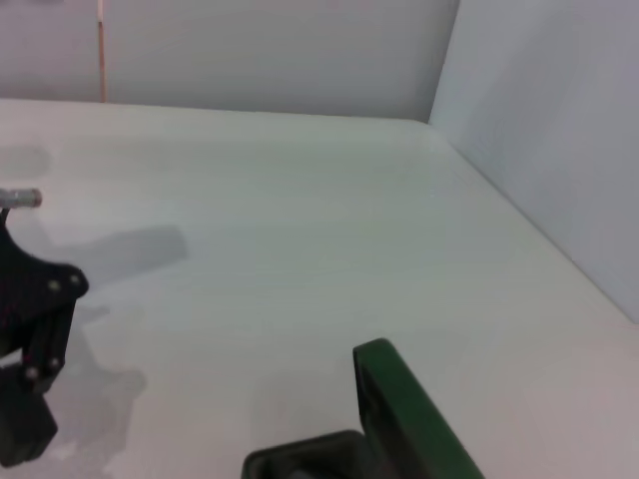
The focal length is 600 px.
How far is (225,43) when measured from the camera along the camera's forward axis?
64.4cm

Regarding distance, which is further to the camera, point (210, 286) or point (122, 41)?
point (122, 41)

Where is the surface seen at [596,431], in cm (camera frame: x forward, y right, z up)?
(37.6, 16.7, -11.7)

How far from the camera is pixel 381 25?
0.692m

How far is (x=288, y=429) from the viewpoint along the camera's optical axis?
0.334m

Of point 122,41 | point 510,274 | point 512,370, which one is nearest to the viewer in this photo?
point 512,370

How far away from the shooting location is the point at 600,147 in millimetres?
496

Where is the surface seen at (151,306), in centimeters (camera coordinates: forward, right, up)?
(39.8, -11.5, -4.3)

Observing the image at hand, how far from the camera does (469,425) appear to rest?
361 millimetres

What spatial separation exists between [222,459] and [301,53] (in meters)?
0.492

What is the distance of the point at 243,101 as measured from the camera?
2.272 ft

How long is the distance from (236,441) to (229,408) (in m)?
0.023

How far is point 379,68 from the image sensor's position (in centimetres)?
72.6

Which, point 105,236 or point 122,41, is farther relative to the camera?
point 122,41

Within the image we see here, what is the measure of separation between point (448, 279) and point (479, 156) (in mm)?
217

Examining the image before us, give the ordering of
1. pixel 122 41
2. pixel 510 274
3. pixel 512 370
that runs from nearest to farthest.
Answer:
pixel 512 370 < pixel 510 274 < pixel 122 41

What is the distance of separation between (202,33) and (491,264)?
0.375 meters

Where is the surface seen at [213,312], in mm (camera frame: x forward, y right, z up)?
(403, -75, -48)

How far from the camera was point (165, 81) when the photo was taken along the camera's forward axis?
2.121 ft

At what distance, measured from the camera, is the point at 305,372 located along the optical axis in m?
0.373

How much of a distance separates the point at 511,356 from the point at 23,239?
0.352 meters

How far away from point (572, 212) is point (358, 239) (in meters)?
0.188
